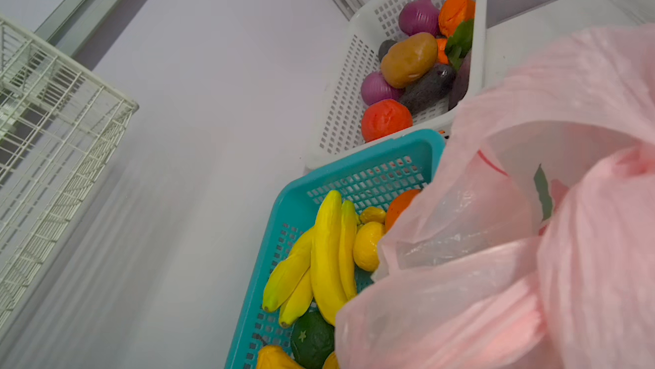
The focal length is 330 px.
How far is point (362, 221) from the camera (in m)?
0.444
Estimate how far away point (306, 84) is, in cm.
56.7
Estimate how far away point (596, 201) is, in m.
0.071
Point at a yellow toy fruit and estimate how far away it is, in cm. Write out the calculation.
Location: (367, 254)
Edges: (364, 269), (370, 222)
Apparent size = sqrt((370 - 364)^2 + (269 - 222)^2) = 47 px
Physical size ≈ 5.4 cm
Distance = focal length * physical size / apparent size = 330 * 5.4 / 47 = 37.9 cm
